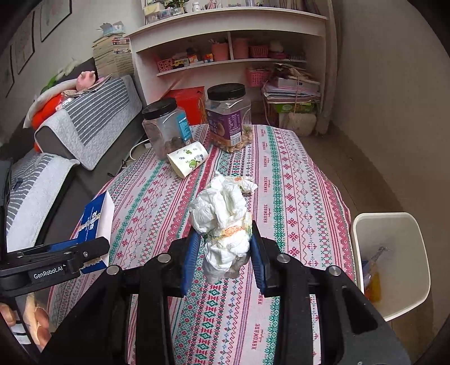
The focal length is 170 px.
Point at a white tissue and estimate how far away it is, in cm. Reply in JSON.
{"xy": [219, 214], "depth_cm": 10.2}
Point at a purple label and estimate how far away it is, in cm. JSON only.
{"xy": [225, 126], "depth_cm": 39.7}
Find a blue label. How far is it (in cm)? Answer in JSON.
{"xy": [182, 119], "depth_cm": 41.5}
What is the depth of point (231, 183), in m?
0.117
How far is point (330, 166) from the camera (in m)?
0.745
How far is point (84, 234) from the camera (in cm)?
15.1
